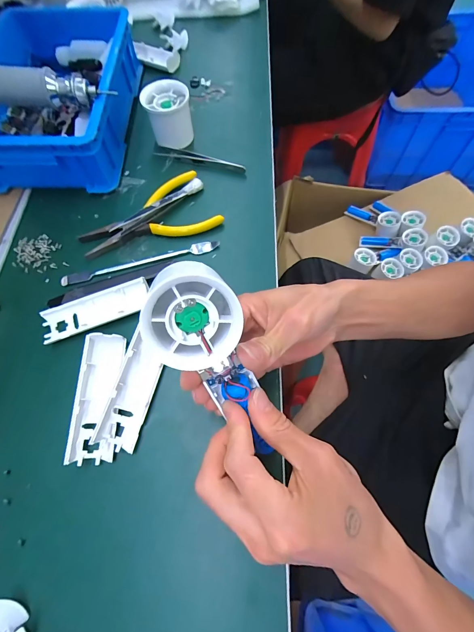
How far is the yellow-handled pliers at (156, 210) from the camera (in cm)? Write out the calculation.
Edge pixels: (85, 255), (202, 189)
Physical span across the line of sight ≈ 14.9 cm
Apparent span = √((202 - 85)² + (255 - 189)²) = 134 px
Focal length ≈ 300 px
Depth = focal length × physical span / apparent span = 300 × 14.9 / 134 = 33.4 cm
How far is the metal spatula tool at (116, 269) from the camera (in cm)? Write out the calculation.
Edge pixels: (61, 283), (219, 244)
Physical span across the line of sight ≈ 17.3 cm
Apparent span = √((219 - 61)² + (283 - 244)²) = 163 px
Depth = focal length × physical span / apparent span = 300 × 17.3 / 163 = 31.8 cm
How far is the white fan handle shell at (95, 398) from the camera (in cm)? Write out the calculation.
Edge pixels: (96, 332), (81, 465)
Physical span across the line of sight ≈ 11.3 cm
Apparent span = √((96 - 81)² + (465 - 332)²) = 134 px
Depth = focal length × physical span / apparent span = 300 × 11.3 / 134 = 25.3 cm
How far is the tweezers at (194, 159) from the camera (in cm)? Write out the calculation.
Edge pixels: (156, 148), (246, 169)
Physical span across the line of sight ≈ 11.4 cm
Apparent span = √((246 - 156)² + (169 - 148)²) = 92 px
Depth = focal length × physical span / apparent span = 300 × 11.4 / 92 = 37.2 cm
